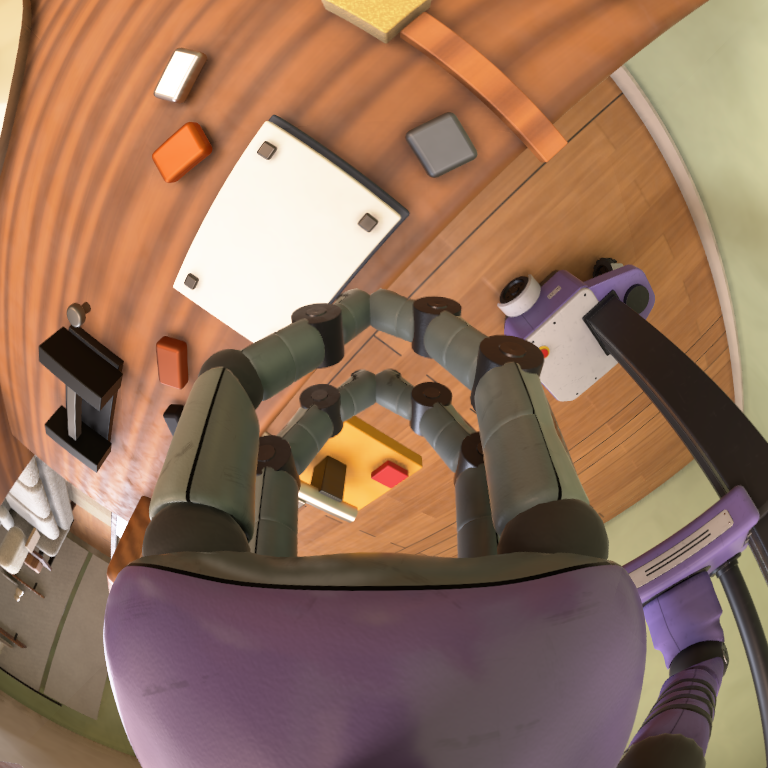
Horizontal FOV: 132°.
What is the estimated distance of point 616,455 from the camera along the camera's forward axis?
1576 mm

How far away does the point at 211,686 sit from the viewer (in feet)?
0.064

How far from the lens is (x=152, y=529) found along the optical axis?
0.130 feet

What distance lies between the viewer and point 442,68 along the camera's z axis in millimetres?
178

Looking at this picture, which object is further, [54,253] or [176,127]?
[54,253]

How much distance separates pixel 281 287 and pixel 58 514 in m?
3.365

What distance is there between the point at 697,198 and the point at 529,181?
2.308 feet

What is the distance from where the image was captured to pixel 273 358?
0.280ft

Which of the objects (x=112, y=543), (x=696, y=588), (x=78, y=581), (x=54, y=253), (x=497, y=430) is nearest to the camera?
(x=497, y=430)

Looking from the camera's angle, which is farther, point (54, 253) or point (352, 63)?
point (54, 253)

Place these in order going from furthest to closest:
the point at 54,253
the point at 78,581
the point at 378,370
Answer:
the point at 78,581
the point at 378,370
the point at 54,253

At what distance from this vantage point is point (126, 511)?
58.2 cm

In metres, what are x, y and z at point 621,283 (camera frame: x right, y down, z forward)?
(0.695, -0.294, 0.776)

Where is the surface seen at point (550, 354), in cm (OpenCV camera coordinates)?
(50.2, -8.9, 92.1)

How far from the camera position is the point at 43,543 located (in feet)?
5.599

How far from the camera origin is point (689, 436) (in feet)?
1.516

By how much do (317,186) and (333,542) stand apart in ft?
7.366

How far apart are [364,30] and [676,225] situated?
4.538 feet

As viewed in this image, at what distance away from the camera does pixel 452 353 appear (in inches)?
3.60

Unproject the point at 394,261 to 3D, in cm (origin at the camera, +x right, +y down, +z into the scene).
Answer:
(0.9, -10.8, 28.1)

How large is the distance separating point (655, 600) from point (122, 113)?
973 mm

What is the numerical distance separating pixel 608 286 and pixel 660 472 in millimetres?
1819

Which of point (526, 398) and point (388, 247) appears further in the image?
point (388, 247)
